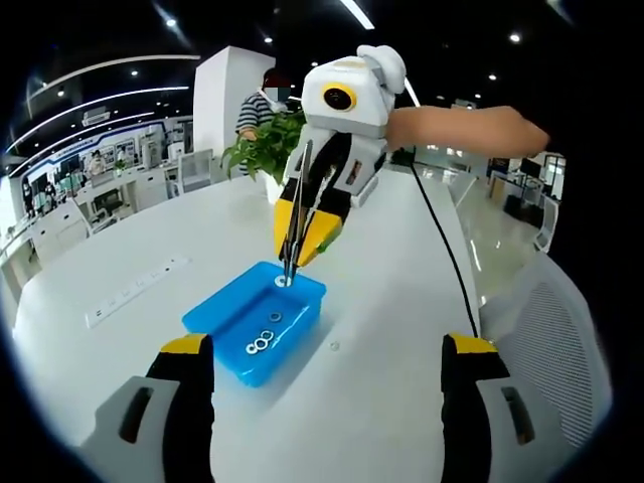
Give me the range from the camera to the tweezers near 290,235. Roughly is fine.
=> Roughly 0.17 meters from the viewpoint.
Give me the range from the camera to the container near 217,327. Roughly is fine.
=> Roughly 0.26 meters from the viewpoint.
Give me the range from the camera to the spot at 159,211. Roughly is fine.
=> Roughly 0.67 meters from the viewpoint.
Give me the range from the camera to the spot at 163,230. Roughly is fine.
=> Roughly 0.52 meters from the viewpoint.
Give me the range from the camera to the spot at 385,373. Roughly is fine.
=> Roughly 0.22 meters from the viewpoint.
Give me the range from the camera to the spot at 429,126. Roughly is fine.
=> Roughly 0.21 meters from the viewpoint.
